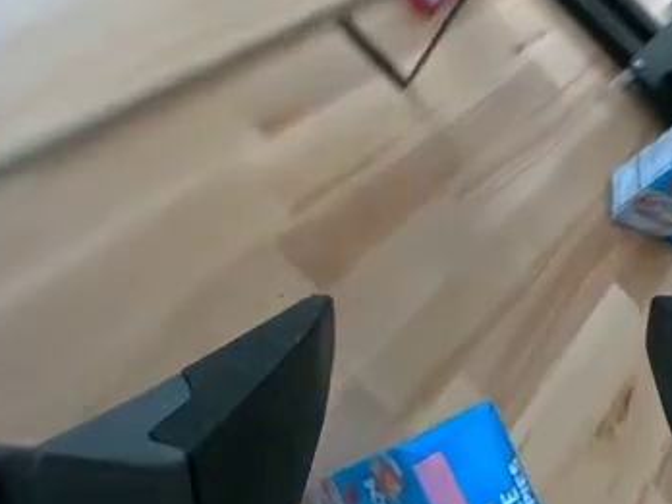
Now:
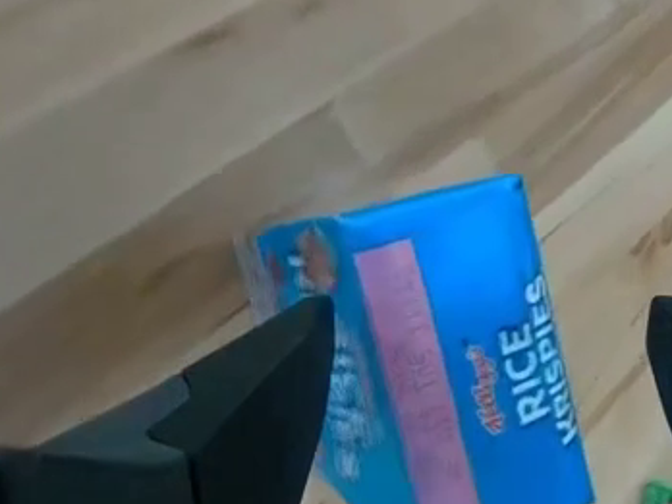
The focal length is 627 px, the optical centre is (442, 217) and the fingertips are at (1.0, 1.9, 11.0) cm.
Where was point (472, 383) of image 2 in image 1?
out of view
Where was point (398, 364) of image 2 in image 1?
out of view
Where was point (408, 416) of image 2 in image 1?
out of view
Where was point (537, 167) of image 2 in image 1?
[509, 385]
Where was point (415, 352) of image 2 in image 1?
out of view
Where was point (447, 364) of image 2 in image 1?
out of view
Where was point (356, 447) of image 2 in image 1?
out of view
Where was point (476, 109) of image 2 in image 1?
[458, 351]
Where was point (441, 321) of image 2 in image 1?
[467, 496]
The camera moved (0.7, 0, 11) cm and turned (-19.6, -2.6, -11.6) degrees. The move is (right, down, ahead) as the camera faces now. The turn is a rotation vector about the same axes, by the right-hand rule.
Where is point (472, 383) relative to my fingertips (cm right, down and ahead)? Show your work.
Same point in image 1: out of view, so can't triangulate
Depth by eye ≈ 11.5 cm
Right of the camera = (x - centre x) × depth / focal length = (472 - 442) × 11.5 / 627 = 0.6 cm
Down from the camera = (y - centre y) × depth / focal length = (383 - 217) × 11.5 / 627 = 3.0 cm
From the fingertips = (right, down, depth) - fingertips = (0.6, 3.0, 11.5) - (1.0, 1.9, 11.0) = (-0.4, 1.1, 0.5) cm
If I closed now, would that point be between the fingertips? maybe
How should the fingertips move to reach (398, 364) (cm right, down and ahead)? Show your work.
Same point in image 1: out of view, so can't triangulate
Depth by eye ≈ 11.1 cm
Right of the camera = (x - centre x) × depth / focal length = (398 - 442) × 11.1 / 627 = -0.8 cm
Down from the camera = (y - centre y) × depth / focal length = (364 - 217) × 11.1 / 627 = 2.6 cm
From the fingertips = (right, down, depth) - fingertips = (-0.8, 2.6, 11.1) - (1.0, 1.9, 11.0) = (-1.8, 0.7, 0.1) cm
If I closed now, would that point be between the fingertips? yes
